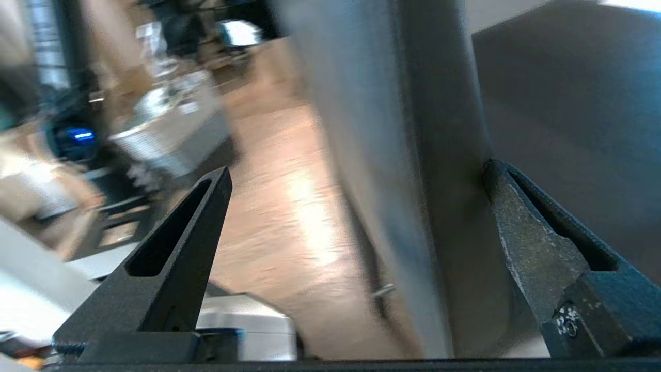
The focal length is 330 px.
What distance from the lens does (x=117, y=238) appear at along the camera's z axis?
0.518 m

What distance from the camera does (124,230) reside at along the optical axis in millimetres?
525
